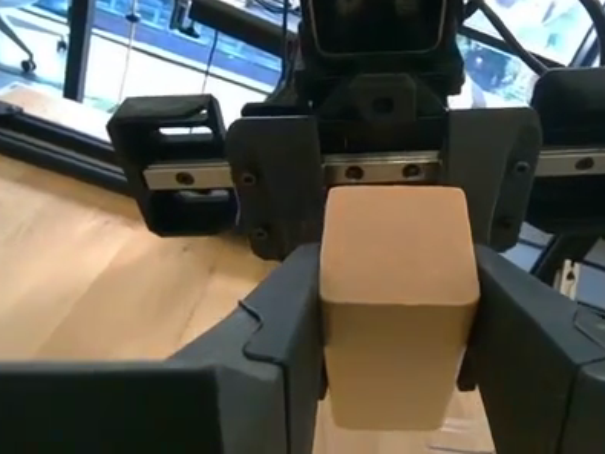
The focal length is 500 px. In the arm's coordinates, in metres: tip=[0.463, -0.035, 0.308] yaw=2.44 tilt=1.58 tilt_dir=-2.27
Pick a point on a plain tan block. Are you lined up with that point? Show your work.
Plain tan block: at (398, 255)
Spot straight below the gripper: (395, 268)
Gap right in the image ~ -0.004 m
Gap up in the image ~ -0.012 m, after correcting for the viewing angle (in raw pixels, the point is above the landing spot)
Image right, in the arm's axes = (cos(yaw), sin(yaw)) = (cos(2.44), sin(2.44)) = (-0.764, 0.645)
Image up, in the arm's axes = (-sin(yaw), cos(yaw)) = (-0.645, -0.764)
Move = gap right * image right + gap up * image up = -0.004 * (-0.764, 0.645) + (-0.012) * (-0.645, -0.764) = (0.011, 0.007) m
Goal = tip + move = (0.463, -0.035) + (0.011, 0.007) = (0.474, -0.028) m
Distance to move = sqrt(0.011**2 + 0.007**2) = 0.013 m
Lined up (within 0.02 m)? 0.013 < 0.02, so yes
